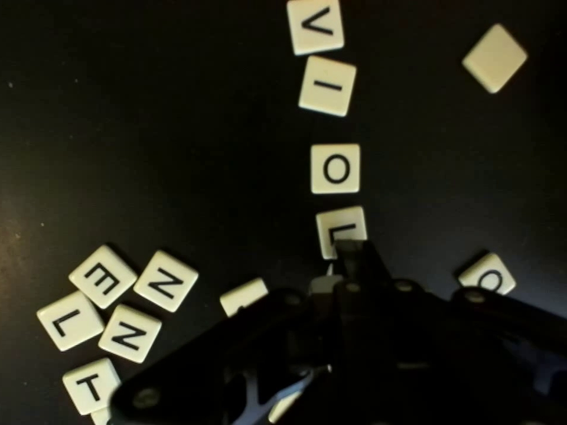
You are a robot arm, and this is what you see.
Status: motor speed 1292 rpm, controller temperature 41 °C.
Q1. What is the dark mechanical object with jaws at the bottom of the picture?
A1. A robotic gripper

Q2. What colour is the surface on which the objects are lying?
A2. Black

Q3. Less than 10 inches from the camera: is that where the spot at 495,58 is? Answer yes or no.
A3. yes

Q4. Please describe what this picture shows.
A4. A dark robotic gripper reaches over a black surface scattered with cream-coloured letter tiles, some of which are arranged in a column.

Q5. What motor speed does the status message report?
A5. 1292 rpm

